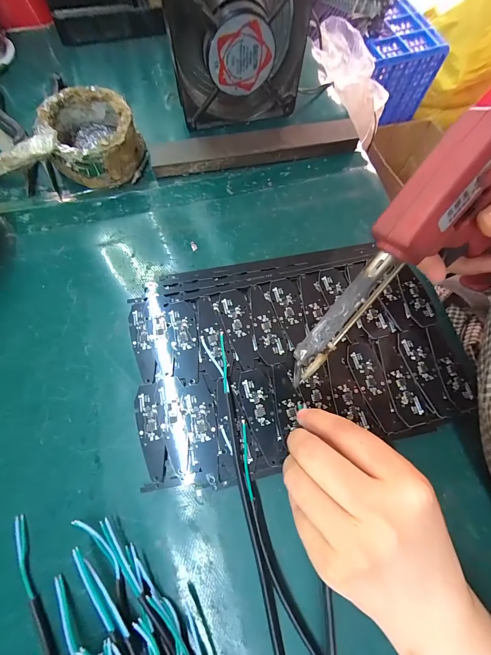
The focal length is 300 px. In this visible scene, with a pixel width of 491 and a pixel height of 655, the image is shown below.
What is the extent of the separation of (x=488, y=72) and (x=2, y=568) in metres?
1.611

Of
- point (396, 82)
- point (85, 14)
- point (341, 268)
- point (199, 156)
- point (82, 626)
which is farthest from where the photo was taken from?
point (396, 82)

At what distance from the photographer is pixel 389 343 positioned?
23.9cm

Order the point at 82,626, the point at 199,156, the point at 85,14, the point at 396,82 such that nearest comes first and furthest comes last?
the point at 82,626 → the point at 199,156 → the point at 85,14 → the point at 396,82

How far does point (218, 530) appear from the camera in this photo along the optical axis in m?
0.205

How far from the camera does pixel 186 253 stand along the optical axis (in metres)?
0.272

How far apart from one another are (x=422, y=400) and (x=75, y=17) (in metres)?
0.526

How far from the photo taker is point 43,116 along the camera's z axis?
0.267 metres

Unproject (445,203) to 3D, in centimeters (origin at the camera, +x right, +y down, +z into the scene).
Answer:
(10.3, -6.4, 15.3)

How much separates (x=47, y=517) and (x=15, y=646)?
0.066 m

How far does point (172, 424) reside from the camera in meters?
0.216

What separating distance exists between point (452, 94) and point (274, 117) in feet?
3.820

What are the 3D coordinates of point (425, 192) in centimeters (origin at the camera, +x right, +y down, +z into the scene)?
(9.5, -7.2, 15.8)

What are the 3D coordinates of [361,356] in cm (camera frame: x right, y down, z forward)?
(9.1, 2.3, 23.3)

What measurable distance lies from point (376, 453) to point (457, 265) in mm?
149

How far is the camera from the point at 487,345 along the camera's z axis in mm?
201

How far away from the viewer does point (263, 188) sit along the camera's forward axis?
11.72 inches

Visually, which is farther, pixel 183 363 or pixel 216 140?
pixel 216 140

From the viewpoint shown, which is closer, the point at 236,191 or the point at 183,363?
the point at 183,363

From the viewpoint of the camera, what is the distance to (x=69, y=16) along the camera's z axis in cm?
33.1

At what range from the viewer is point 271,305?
0.246 meters

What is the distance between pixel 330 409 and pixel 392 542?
97 millimetres

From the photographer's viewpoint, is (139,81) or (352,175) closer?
(352,175)
